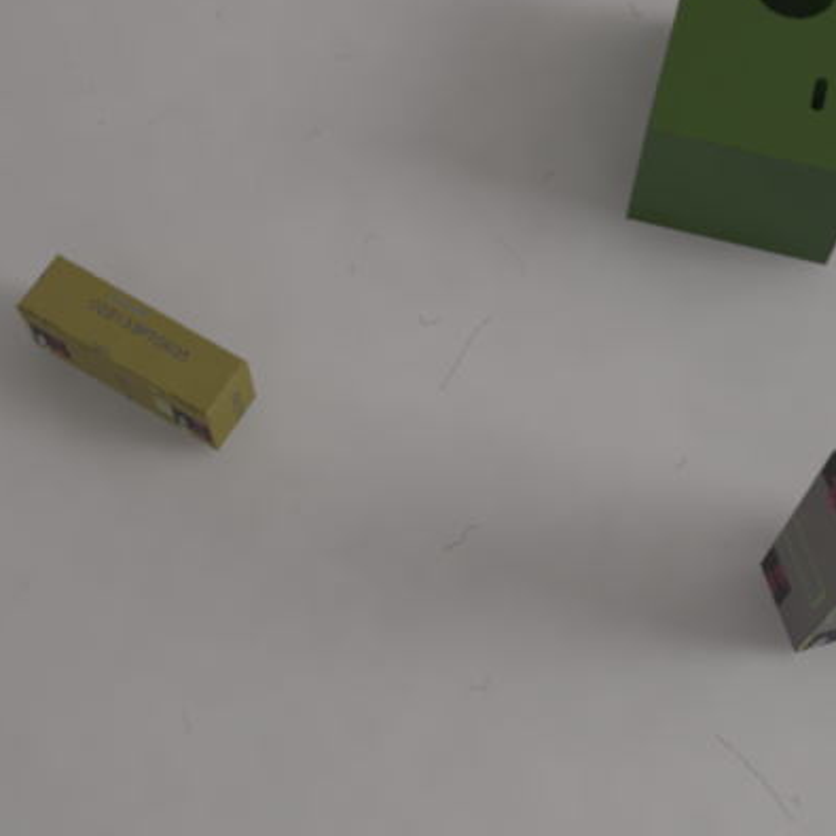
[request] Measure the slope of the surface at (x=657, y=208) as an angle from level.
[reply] 90 degrees
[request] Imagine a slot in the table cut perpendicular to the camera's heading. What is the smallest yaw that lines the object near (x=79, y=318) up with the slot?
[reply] 31 degrees
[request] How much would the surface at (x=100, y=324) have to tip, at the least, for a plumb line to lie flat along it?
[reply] 90 degrees
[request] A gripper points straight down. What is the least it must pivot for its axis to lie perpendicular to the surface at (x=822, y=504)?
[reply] 90 degrees
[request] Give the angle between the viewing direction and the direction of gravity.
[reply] 22 degrees
